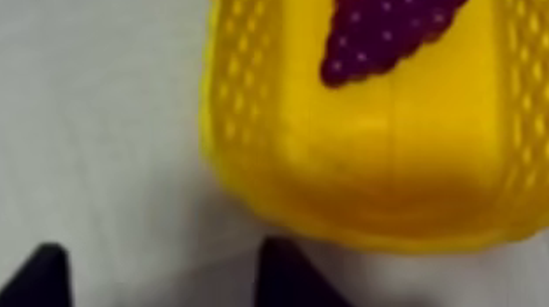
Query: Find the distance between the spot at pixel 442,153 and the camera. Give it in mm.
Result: 364 mm
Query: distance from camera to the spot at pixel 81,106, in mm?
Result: 381 mm
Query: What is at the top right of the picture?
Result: It is a yellow plastic basket with a purple bumpy object in it.
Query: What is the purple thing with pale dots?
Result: A bumpy object resembling a bunch of grapes
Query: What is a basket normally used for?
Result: It is used for holding or carrying things.
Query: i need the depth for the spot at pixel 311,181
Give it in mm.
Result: 359 mm
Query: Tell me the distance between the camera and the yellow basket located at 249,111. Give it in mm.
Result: 321 mm
